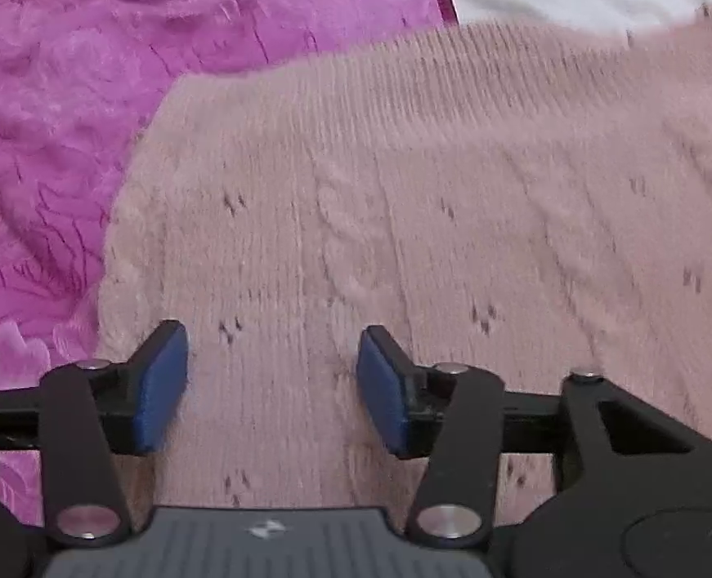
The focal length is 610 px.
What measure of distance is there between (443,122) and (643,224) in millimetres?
90

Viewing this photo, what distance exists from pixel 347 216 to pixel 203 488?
104 mm

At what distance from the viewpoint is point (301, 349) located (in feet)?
0.575

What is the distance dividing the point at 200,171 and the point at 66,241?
0.199 ft

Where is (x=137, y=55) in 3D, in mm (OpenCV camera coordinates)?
(-119, -128, 304)

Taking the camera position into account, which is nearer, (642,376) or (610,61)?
(642,376)

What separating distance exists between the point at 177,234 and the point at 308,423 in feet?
0.260

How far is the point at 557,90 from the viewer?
0.254m

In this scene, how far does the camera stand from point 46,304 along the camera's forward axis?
8.15 inches

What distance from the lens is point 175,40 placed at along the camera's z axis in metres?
0.319

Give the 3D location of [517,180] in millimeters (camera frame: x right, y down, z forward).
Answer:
(61, -39, 219)

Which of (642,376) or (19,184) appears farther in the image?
(19,184)

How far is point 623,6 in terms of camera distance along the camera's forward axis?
0.317m

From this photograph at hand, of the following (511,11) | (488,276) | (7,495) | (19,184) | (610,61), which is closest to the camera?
(7,495)

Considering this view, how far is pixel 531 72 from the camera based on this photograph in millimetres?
264

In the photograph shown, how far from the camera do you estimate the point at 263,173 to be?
0.219 meters

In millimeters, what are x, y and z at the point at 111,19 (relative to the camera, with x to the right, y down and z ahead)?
(-143, -158, 314)

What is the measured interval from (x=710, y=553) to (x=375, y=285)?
14.4 centimetres

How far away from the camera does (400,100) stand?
249 millimetres

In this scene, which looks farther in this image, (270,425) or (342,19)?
(342,19)

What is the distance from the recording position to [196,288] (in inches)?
7.16

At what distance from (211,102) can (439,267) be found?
125mm

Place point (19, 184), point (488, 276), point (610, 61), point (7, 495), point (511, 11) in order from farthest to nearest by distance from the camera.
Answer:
point (511, 11)
point (610, 61)
point (19, 184)
point (488, 276)
point (7, 495)
